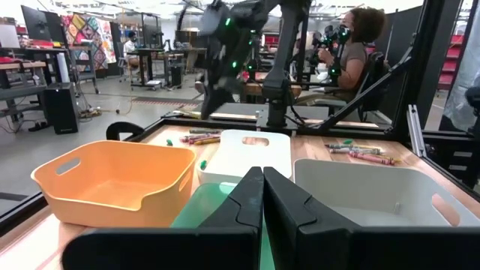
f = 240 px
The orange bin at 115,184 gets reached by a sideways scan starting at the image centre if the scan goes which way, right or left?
left
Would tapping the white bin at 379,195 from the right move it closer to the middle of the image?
yes
